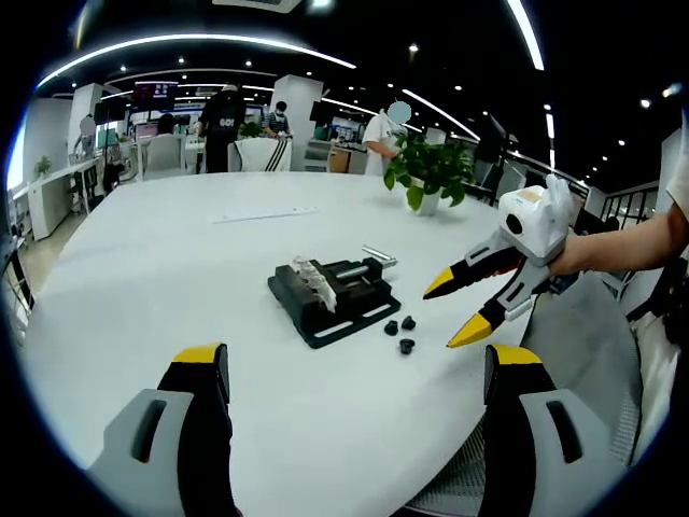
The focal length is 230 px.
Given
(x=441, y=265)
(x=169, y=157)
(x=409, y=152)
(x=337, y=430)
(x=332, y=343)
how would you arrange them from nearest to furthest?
(x=337, y=430), (x=332, y=343), (x=441, y=265), (x=409, y=152), (x=169, y=157)

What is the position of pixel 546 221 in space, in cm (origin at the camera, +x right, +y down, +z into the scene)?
(17.7, -2.7, 15.0)

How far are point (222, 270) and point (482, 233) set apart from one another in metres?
0.91

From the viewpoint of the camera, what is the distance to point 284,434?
139mm

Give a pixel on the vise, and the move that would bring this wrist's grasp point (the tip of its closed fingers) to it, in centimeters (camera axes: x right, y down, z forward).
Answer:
[332,297], offset (-2.7, -0.5, 14.1)

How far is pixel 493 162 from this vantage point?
197.2 cm

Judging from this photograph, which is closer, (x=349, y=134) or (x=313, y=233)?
(x=313, y=233)

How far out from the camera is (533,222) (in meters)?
0.16

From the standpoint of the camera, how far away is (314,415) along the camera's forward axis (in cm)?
16.3

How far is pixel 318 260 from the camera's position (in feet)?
1.34

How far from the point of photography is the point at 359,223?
2.046 feet

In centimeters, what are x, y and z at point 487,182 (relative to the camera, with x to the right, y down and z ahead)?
(134.2, -67.9, 190.9)

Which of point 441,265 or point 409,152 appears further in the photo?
point 409,152

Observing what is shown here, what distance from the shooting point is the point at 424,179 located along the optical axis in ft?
2.54

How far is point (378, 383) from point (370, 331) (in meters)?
0.08

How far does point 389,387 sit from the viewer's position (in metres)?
0.20

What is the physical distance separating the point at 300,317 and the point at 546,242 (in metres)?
0.27

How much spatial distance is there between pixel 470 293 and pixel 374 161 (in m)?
1.67
